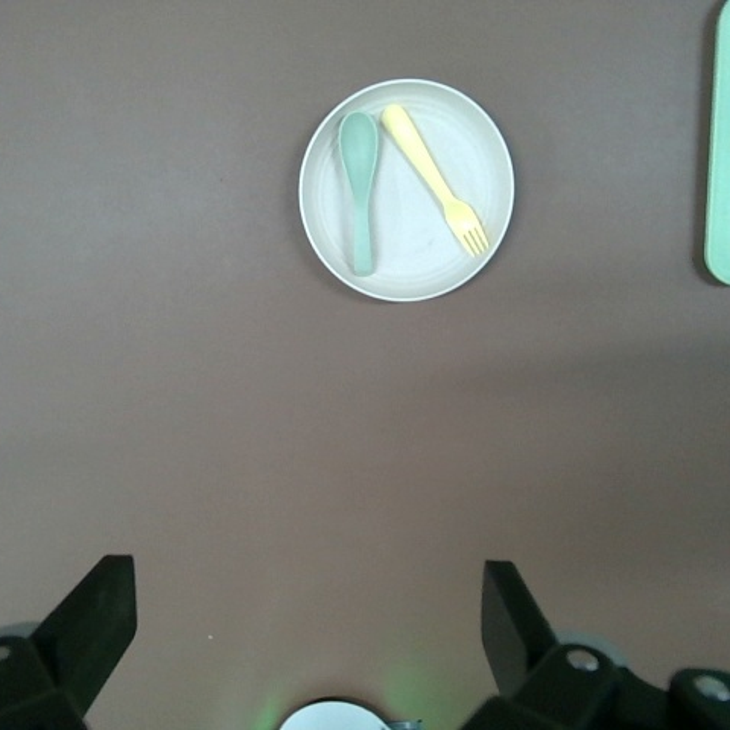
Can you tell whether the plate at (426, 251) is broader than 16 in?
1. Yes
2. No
2
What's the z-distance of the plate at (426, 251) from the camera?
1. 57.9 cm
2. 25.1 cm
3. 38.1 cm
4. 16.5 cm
1
